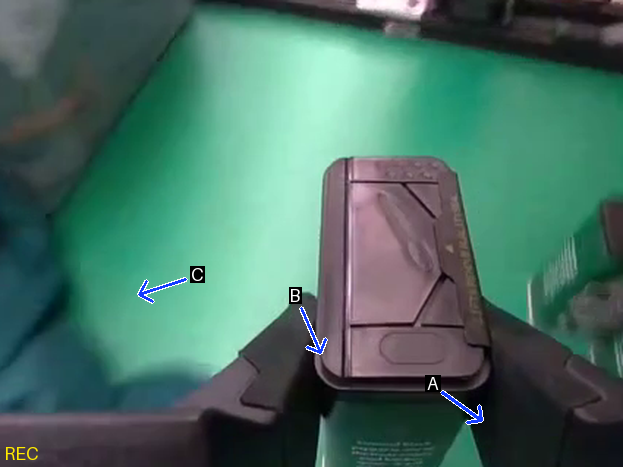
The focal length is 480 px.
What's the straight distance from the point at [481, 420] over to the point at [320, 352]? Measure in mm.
33 mm
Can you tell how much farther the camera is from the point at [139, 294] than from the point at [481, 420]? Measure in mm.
170 mm
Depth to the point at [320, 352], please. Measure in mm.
81 mm
